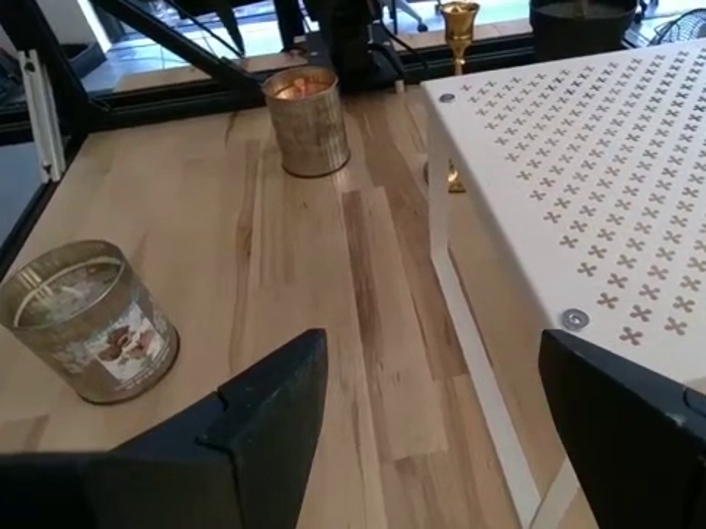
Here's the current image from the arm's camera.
What's the range from the camera to the spot at (505, 97)? [cm] The range from the camera to the spot at (505, 97) is 27.3 centimeters.
What's the range from the camera to the spot at (247, 299)? [cm] The range from the camera to the spot at (247, 299) is 40.4 centimeters.
What's the range from the camera to the spot at (589, 410)? [cm] The range from the camera to the spot at (589, 410) is 8.1 centimeters.
What's the range from the camera to the spot at (639, 113)? [cm] The range from the camera to the spot at (639, 113) is 24.3 centimeters.
What's the range from the camera to the spot at (252, 281)? [cm] The range from the camera to the spot at (252, 281) is 41.8 centimeters.
What's the range from the camera to the spot at (11, 99)? [cm] The range from the camera to the spot at (11, 99) is 288.5 centimeters.
i need the depth for the spot at (422, 415)
[cm] By my estimate, the spot at (422, 415) is 30.7 centimeters from the camera.
